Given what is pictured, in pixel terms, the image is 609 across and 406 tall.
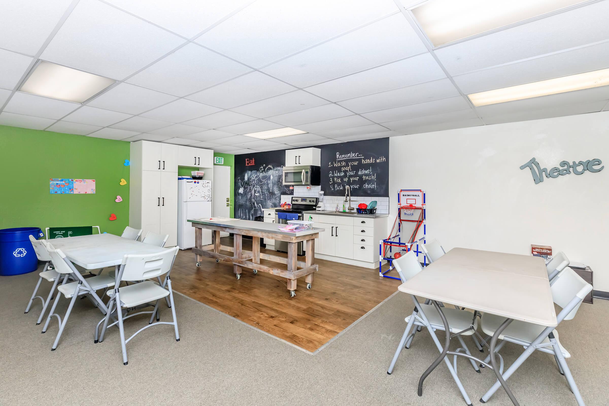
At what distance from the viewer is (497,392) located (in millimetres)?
2014

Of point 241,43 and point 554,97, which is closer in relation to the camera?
point 241,43

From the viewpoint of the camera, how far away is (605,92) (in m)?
2.99

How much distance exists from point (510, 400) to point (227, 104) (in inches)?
147

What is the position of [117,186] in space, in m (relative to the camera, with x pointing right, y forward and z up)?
(-3.82, 5.95, 0.34)

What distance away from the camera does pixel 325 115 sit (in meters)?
3.94

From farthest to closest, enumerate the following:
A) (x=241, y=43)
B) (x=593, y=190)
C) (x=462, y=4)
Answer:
(x=593, y=190) → (x=241, y=43) → (x=462, y=4)

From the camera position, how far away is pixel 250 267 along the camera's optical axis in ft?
13.7

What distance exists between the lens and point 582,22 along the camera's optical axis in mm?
1797

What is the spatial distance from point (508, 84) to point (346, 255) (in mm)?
3571

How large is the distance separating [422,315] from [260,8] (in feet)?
7.40

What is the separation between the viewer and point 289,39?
204 cm

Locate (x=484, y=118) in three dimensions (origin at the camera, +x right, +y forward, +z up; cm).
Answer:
(253, 410, 118)

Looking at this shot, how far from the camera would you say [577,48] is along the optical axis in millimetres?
2109

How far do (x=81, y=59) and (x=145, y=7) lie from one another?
1097mm

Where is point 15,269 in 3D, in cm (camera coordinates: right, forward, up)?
(-448, 451, -102)

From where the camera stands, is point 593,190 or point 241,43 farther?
point 593,190

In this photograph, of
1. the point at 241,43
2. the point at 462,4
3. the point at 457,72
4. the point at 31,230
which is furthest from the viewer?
the point at 31,230

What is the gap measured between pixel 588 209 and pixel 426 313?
3.29 meters

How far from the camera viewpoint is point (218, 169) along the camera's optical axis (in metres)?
7.69

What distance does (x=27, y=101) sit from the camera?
11.3 ft

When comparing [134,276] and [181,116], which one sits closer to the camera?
[134,276]

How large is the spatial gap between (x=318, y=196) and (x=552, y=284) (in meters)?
4.68
